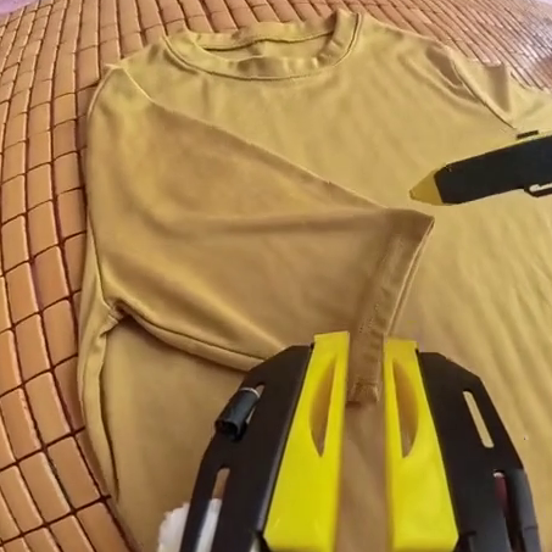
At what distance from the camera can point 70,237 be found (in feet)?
0.70

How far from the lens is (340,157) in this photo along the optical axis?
0.833 ft

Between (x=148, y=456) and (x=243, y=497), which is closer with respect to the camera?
(x=243, y=497)

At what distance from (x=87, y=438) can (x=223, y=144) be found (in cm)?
20.8

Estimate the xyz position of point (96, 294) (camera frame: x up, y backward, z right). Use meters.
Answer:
(-0.007, -0.200, -0.109)

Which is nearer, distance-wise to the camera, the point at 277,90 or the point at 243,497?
the point at 243,497

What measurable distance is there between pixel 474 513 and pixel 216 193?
0.23 m

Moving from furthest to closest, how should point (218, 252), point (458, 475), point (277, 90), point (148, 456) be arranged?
point (277, 90) → point (218, 252) → point (148, 456) → point (458, 475)

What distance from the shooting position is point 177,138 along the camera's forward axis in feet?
0.82

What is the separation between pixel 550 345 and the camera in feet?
0.65

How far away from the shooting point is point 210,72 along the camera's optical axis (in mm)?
280

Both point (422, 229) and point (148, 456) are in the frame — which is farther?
point (422, 229)

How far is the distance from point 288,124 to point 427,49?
217 mm

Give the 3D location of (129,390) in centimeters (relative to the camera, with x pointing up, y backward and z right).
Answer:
(-5.9, -18.0, -8.4)

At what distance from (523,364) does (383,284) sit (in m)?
0.12

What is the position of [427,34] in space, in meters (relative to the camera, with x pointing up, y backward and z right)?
(0.307, -0.345, 0.160)

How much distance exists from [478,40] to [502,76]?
9.0cm

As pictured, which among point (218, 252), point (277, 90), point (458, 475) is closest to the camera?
point (458, 475)

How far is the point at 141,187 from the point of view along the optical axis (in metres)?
0.23

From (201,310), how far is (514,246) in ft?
0.77

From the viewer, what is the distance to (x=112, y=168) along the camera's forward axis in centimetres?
23.7

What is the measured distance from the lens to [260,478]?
68 mm

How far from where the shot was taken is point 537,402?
182 millimetres
